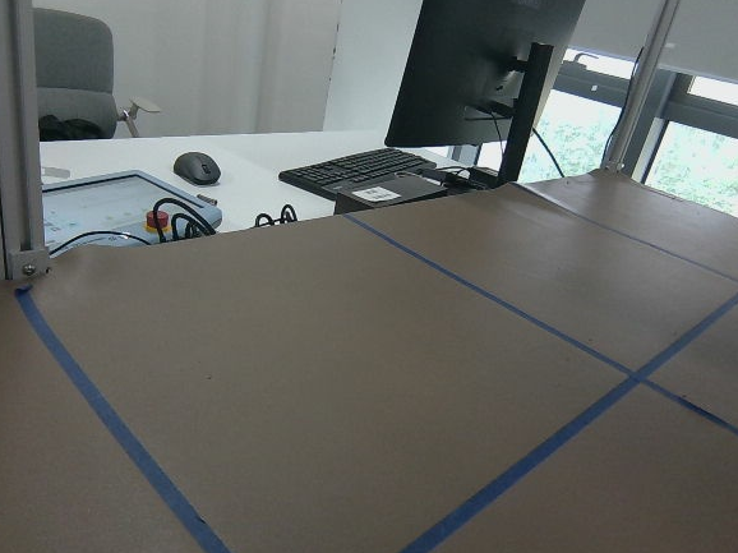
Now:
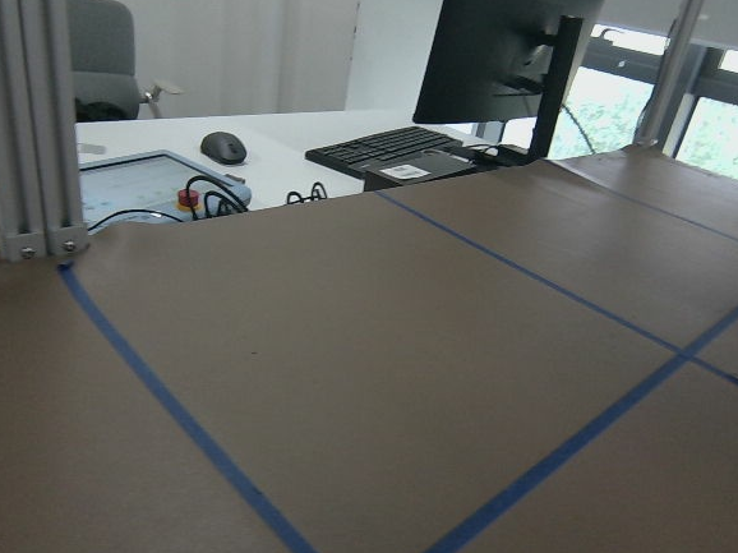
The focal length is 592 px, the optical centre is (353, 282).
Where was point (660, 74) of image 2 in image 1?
[628, 100]
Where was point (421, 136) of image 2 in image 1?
[396, 157]
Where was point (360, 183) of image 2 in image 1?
[332, 205]
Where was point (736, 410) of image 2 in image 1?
[685, 434]
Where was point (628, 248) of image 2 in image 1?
[590, 272]
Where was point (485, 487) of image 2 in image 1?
[431, 514]
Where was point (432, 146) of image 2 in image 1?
[405, 168]
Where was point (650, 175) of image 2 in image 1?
[617, 199]
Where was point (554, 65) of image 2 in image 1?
[525, 91]
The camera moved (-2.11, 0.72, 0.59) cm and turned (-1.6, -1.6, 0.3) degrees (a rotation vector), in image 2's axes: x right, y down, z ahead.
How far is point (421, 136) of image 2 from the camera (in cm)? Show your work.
Same point in image 1: (396, 157)
Lens distortion: small
Corrected for the turn = (396, 157) rotated by (1.6, 1.6, -0.3) degrees = (412, 139)
Parallax in x = 412 - 421 = -9 px, too small to triangulate
Estimated depth ~ 136.3 cm
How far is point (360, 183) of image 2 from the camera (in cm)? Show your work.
Same point in image 1: (332, 205)
Lens distortion: small
Corrected for the turn = (332, 205) rotated by (1.6, 1.6, -0.3) degrees = (348, 188)
Parallax in x = 348 - 360 = -12 px
Pixels from centre = 348 - 353 = -5 px
Depth = (focal length * move right - pixels from centre * move ahead) / parallax = (592 * (-2.11) - (-5) * 0.59) / (-12) = (-1249.12 - (-2.95)) / (-12) = -1246.17 / (-12) = 103.8 cm
